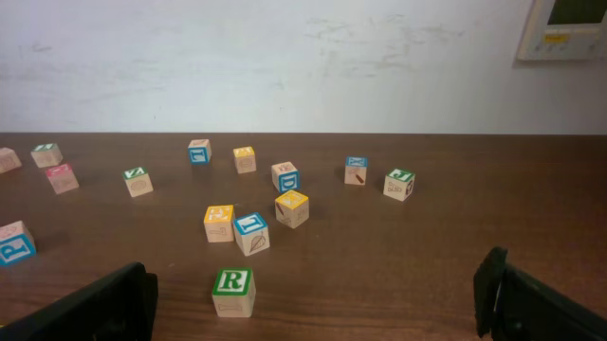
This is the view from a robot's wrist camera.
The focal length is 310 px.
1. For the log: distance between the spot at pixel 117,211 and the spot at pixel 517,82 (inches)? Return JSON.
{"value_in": 27.4}
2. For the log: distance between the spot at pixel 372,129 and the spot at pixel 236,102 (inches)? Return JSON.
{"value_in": 10.9}
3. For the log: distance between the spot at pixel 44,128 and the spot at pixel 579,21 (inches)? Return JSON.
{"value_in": 41.2}
